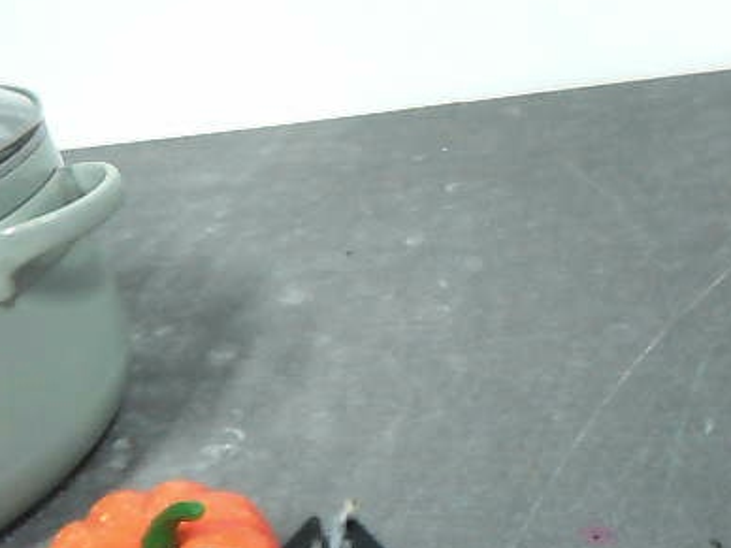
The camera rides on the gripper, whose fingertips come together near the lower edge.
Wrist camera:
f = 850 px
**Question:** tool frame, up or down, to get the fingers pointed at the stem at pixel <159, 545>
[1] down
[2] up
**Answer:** [1]

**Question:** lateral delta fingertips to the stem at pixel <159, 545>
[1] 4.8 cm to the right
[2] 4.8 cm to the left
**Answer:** [2]

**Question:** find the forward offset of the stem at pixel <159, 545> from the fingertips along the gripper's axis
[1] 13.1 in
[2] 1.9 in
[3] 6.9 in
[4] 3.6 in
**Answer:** [4]

